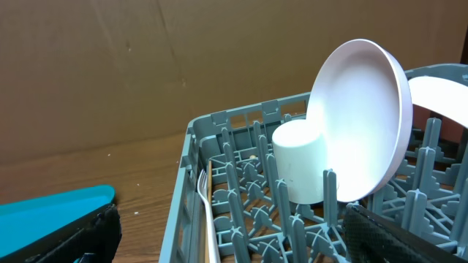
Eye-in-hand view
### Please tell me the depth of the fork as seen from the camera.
Approx. 256 millimetres.

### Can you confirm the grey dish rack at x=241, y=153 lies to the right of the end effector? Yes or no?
Yes.

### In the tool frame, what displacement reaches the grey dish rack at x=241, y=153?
Right: 17 millimetres, down: 161 millimetres, forward: 329 millimetres.

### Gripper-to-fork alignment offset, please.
Left: 20 millimetres, down: 156 millimetres.

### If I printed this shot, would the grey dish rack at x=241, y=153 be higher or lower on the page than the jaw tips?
Higher.

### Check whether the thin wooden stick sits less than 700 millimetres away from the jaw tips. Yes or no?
Yes.

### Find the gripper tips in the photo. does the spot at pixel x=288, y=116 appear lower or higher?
Higher.

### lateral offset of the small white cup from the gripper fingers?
Right: 73 millimetres.

